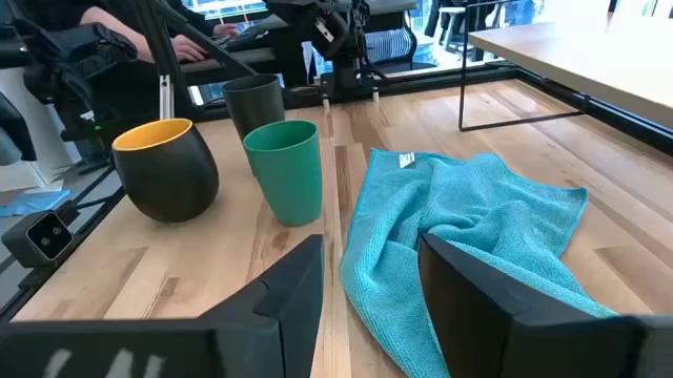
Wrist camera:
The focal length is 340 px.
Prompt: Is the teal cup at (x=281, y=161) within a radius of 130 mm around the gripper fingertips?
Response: No.

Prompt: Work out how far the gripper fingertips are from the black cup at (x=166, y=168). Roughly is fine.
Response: Roughly 33 cm.

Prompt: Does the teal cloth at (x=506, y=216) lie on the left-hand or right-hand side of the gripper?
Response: The answer is right.

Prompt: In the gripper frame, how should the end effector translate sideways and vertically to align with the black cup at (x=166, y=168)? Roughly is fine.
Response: The sideways and vertical offset from the gripper's axis to the black cup at (x=166, y=168) is 20 cm to the left and 5 cm down.

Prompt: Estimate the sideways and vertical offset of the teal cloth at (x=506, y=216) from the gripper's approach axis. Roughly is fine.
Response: You'd move 13 cm to the right and 7 cm down.

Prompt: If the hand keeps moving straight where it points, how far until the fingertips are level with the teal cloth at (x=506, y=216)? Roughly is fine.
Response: 18 cm or so.

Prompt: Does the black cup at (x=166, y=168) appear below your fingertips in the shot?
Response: No.

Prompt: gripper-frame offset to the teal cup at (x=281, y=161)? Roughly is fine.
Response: The TCP reaches the teal cup at (x=281, y=161) after a tool-frame translation of 7 cm to the left, 3 cm down and 23 cm forward.

